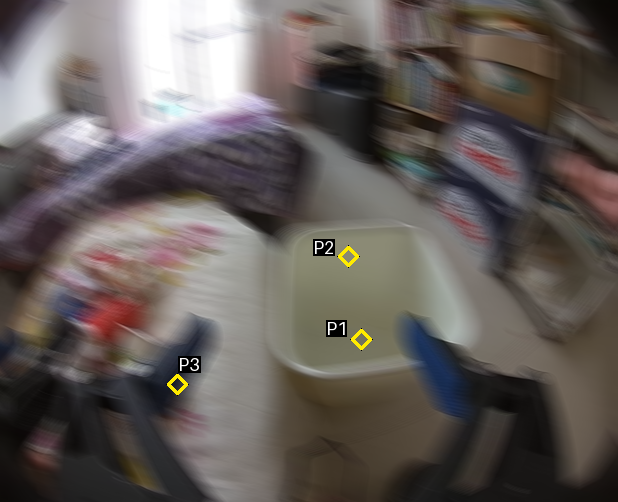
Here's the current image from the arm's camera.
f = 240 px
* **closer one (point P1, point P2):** point P2
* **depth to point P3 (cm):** 6.9
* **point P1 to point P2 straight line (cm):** 19.7
